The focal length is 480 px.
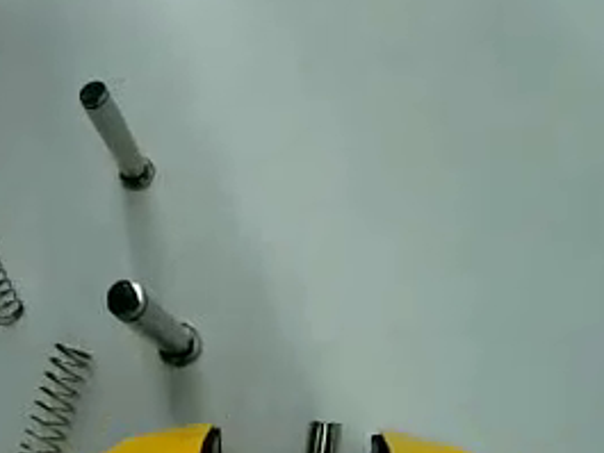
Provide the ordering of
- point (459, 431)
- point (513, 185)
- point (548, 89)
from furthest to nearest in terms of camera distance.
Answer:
point (548, 89), point (513, 185), point (459, 431)

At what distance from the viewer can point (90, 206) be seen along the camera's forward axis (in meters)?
0.206

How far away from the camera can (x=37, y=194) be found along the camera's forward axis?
209 millimetres

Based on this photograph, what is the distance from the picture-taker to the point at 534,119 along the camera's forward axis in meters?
0.223

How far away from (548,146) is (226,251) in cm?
16.1

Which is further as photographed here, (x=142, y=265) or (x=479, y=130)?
(x=479, y=130)

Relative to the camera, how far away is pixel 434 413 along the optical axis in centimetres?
16.4

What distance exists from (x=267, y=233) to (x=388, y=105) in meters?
0.088

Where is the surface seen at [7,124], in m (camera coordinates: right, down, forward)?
(-0.164, -0.056, 0.230)

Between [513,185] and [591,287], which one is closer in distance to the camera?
[591,287]

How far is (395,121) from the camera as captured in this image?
0.731ft

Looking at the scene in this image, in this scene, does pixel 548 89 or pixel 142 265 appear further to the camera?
pixel 548 89

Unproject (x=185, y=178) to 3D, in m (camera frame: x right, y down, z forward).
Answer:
(-0.052, -0.021, 0.211)

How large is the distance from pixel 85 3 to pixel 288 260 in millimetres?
230

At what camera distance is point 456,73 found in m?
0.237

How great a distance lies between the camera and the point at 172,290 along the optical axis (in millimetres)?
188

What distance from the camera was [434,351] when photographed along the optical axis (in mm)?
175

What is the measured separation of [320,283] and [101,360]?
9.2cm

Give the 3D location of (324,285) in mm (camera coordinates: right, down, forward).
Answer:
(9, 23, 188)

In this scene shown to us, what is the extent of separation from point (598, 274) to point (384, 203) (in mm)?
103

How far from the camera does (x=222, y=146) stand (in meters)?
0.218

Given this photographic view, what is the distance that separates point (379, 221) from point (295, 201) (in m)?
0.036

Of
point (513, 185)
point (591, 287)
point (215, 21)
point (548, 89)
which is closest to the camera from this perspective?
point (591, 287)
